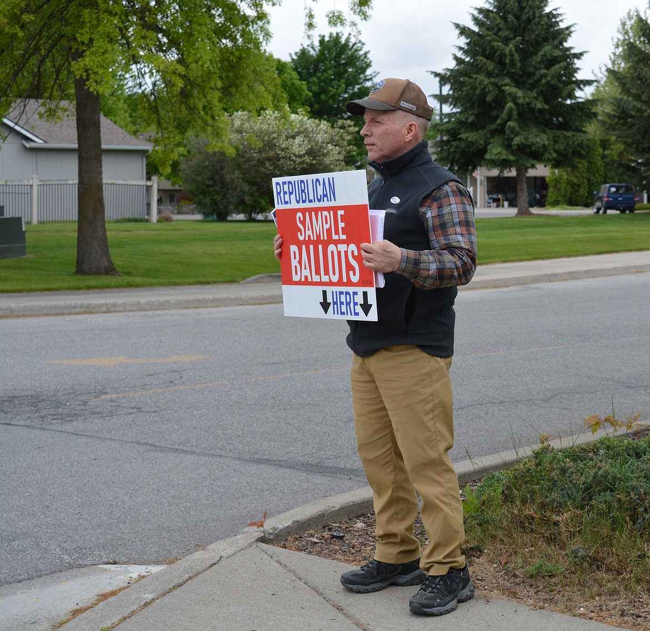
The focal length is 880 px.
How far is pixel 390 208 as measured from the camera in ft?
11.7

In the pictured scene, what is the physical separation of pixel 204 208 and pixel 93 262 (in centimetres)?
2627

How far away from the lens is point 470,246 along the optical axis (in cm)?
345

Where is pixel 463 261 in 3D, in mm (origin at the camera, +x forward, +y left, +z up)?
(3406, -536, 211)

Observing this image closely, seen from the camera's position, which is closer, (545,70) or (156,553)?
(156,553)

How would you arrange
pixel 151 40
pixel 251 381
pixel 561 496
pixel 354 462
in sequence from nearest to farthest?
1. pixel 561 496
2. pixel 354 462
3. pixel 251 381
4. pixel 151 40

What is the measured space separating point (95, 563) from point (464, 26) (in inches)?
1771

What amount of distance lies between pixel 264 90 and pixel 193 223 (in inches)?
909

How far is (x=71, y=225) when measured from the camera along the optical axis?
116 ft

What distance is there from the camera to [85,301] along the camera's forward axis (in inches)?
588

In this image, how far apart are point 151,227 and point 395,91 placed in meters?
32.9

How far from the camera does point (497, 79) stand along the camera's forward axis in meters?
44.5

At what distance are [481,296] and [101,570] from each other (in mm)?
12736

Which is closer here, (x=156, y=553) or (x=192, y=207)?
(x=156, y=553)

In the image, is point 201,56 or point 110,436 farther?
point 201,56

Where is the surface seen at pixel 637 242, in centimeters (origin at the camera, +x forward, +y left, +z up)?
(2841, -1008, 235)

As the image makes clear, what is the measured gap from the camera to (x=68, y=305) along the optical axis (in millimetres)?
14547

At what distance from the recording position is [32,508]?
16.9ft

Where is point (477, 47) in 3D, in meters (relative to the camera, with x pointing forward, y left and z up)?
(45.97, -7.96, 13.97)

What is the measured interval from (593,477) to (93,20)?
1376cm

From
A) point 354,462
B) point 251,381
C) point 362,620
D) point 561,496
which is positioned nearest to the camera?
point 362,620

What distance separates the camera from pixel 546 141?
143 ft

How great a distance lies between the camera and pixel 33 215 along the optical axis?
123 ft
